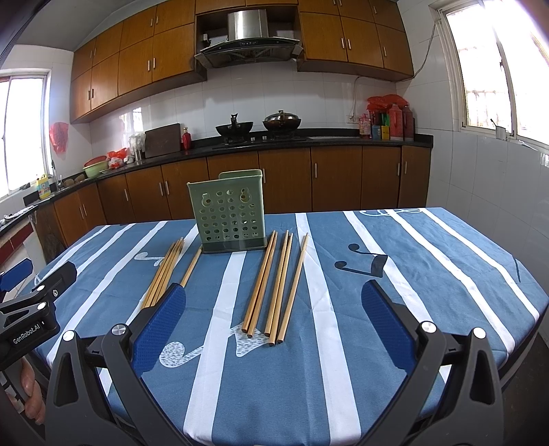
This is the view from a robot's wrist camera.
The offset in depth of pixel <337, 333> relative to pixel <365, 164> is -127.9 centimeters.
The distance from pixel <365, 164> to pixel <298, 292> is 149.0 centimeters.
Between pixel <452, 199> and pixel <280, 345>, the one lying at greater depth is pixel <452, 199>.
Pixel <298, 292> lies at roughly 28.7 centimeters from the camera.
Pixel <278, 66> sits 163.5 centimeters from the camera.
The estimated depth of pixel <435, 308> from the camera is 21.1 centimeters.
